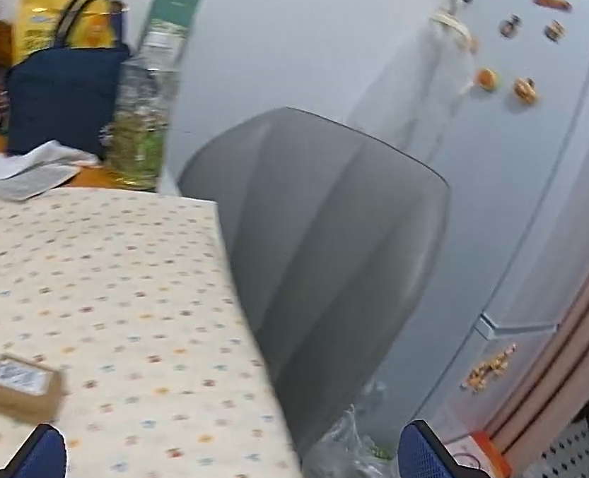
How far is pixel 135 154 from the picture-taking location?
57.9cm

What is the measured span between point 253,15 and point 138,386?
3.011ft

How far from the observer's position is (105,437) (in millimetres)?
232

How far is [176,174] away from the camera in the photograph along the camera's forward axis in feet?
3.432

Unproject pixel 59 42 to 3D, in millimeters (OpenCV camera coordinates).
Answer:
(-348, -326, 563)

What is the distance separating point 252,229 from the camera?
0.756 metres

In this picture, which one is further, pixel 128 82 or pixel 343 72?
pixel 343 72

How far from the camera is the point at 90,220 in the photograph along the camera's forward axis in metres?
0.472

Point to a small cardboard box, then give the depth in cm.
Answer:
(23,386), 21.0 cm

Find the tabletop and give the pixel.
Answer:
(102, 306)

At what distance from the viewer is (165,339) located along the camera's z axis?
336 mm

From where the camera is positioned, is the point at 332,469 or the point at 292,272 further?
the point at 332,469

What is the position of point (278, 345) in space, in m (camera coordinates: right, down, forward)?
(-0.026, 0.180, 0.721)

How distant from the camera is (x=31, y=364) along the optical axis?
0.742 ft

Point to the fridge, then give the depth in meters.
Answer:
(554, 137), 0.842 meters

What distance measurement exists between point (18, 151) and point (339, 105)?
32.18 inches

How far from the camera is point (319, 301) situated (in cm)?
67.4

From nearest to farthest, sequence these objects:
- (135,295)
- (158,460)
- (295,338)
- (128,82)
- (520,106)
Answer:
1. (158,460)
2. (135,295)
3. (128,82)
4. (295,338)
5. (520,106)

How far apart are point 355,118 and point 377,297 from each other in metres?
0.723

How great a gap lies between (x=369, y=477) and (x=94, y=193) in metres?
0.894
